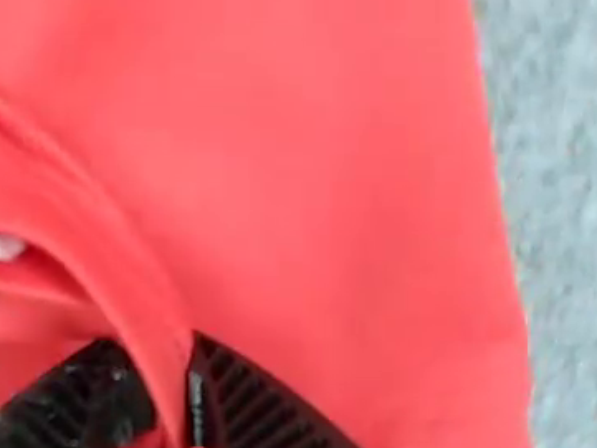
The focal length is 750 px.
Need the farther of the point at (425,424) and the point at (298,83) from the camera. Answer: The point at (425,424)
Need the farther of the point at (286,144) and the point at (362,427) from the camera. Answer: The point at (362,427)
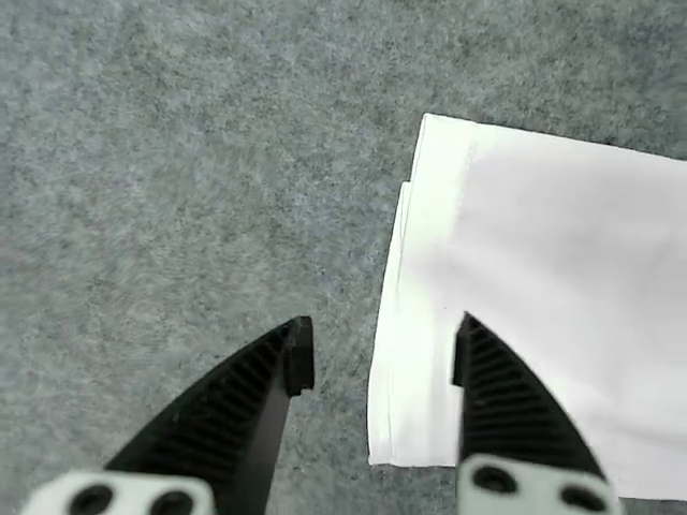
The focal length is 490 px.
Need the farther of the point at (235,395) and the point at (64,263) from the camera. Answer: The point at (64,263)
